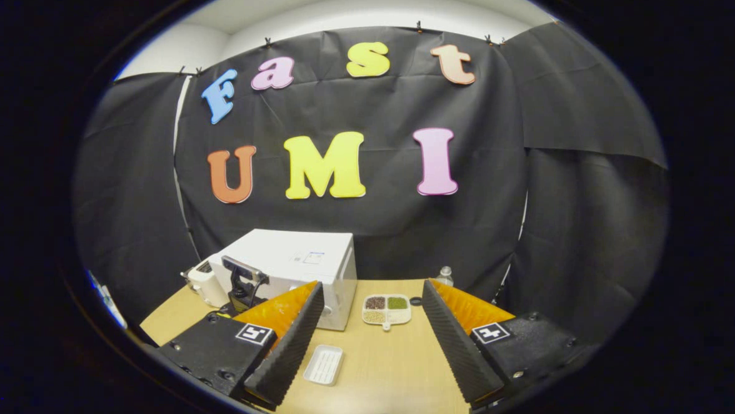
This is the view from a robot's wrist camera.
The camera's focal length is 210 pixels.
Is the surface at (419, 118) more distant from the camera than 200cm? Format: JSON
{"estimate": false}
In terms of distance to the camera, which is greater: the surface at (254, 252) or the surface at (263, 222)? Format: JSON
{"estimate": "surface at (263, 222)"}
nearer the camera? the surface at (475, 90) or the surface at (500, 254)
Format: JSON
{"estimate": "surface at (475, 90)"}
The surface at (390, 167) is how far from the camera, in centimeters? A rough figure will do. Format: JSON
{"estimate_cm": 78}
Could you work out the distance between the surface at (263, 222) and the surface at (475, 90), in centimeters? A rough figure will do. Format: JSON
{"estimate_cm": 120}
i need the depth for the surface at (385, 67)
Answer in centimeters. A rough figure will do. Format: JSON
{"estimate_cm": 67}
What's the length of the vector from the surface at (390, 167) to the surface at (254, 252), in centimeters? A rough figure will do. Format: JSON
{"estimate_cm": 61}
